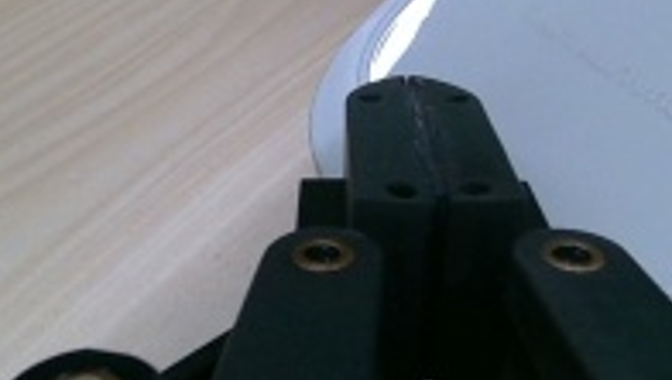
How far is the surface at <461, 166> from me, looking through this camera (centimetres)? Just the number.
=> 9.0
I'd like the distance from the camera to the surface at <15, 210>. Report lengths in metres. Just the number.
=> 0.242
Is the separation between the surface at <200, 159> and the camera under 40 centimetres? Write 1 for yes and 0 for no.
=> 1
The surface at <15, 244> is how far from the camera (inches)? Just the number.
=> 9.3
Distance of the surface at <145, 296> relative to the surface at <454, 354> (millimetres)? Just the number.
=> 157
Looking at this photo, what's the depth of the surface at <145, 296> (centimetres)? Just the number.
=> 22.8
